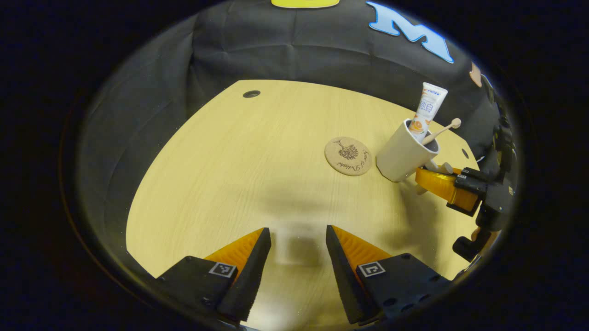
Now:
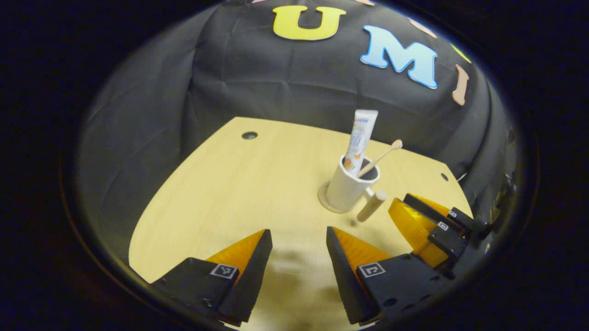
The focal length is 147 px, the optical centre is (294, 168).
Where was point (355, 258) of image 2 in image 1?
on the gripper
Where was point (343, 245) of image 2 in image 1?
on the gripper
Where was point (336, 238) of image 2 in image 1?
on the gripper
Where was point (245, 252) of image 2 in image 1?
on the gripper
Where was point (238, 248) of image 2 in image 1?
on the gripper
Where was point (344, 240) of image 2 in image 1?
on the gripper
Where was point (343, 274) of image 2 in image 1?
on the gripper
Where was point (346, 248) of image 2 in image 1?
on the gripper
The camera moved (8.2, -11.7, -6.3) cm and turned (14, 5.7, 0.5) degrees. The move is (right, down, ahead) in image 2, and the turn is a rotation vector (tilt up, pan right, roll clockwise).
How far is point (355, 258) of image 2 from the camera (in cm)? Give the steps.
Same point in image 1: it moves with the camera, so can't triangulate
Depth by eye ≈ 7.5 cm
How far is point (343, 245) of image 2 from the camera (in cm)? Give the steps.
Same point in image 1: it moves with the camera, so can't triangulate
Depth by eye ≈ 9.5 cm
